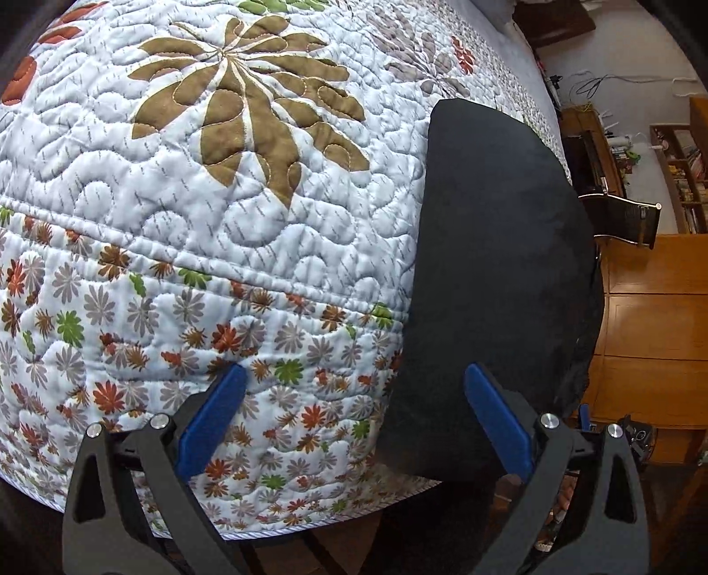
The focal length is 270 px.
how far between the surface at (x=552, y=218) and the surface at (x=327, y=237)
Use mm. Tell me briefly. Around 119 mm, point to point.
Is it the surface at (x=327, y=237) or the surface at (x=183, y=315) that's farther from the camera? Tell me briefly. The surface at (x=327, y=237) is the farther one.
Determine whether the surface at (x=306, y=133) is positioned at a distance of less than 50 mm from the camera. no
The surface at (x=307, y=166) — depth, in mm? Tell me briefly. 117 mm from the camera.
